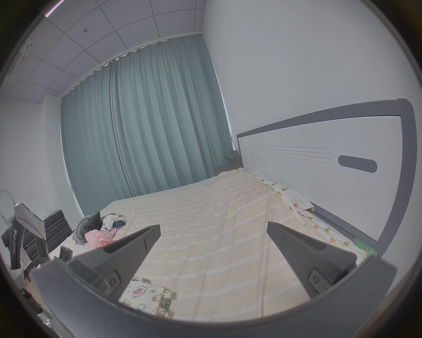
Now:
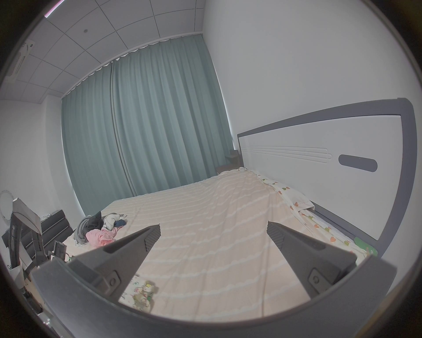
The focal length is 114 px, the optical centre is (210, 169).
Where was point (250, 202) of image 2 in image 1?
[249, 203]
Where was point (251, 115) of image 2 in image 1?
[250, 116]
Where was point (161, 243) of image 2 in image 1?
[160, 243]
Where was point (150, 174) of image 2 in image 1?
[149, 174]
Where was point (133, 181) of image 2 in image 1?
[132, 182]
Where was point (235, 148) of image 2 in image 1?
[234, 149]
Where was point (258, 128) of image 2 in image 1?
[257, 129]
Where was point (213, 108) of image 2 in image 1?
[213, 109]
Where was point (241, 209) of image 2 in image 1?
[240, 209]
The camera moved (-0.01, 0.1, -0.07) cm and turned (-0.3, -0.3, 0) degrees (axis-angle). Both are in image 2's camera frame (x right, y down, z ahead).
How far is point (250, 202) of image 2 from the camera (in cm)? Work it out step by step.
Same point in image 1: (249, 203)
Lens distortion: small
With the camera's turn undone = (249, 203) rotated by (0.3, 0.3, 0) degrees = (250, 202)
Disparity in x = 250 - 250 = 0 px, too small to triangulate
Estimated depth ≈ 52.9 cm
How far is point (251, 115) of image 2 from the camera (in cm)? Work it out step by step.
Same point in image 1: (250, 116)
Lens distortion: too large to triangulate
Estimated depth ≈ 93.3 cm
